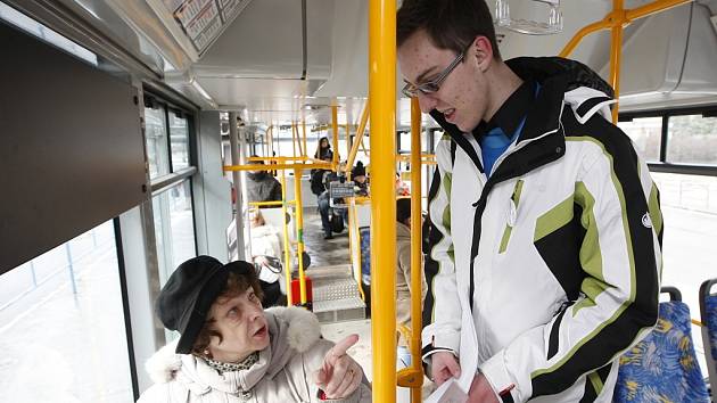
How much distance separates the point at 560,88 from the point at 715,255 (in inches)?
166

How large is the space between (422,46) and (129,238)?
1.37 m

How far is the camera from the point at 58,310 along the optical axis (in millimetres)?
1300

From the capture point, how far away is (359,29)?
2.26 meters

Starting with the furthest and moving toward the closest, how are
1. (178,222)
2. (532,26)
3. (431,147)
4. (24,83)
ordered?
(431,147)
(178,222)
(532,26)
(24,83)

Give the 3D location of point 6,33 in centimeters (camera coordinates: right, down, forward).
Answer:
(-52, -25, 58)

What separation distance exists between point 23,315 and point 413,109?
4.11 feet

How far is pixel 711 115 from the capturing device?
2895 mm

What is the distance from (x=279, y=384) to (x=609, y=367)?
3.51 ft

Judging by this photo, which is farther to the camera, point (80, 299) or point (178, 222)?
point (178, 222)

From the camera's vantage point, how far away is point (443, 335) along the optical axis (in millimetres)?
1135

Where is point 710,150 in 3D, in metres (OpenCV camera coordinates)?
(2.55, -0.37, 2.83)

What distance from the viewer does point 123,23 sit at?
35.3 inches

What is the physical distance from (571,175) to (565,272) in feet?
0.77

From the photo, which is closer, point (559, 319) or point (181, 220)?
point (559, 319)

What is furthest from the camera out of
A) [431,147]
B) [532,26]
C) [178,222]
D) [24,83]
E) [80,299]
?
[431,147]

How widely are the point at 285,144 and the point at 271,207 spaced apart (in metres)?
9.12

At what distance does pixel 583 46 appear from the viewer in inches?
99.8

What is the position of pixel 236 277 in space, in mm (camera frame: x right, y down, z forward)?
(-456, 282, 1459)

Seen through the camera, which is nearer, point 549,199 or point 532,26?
point 549,199

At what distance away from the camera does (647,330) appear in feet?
2.79

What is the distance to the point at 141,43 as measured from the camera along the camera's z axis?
1.08m

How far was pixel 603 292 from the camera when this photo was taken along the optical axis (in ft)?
2.82
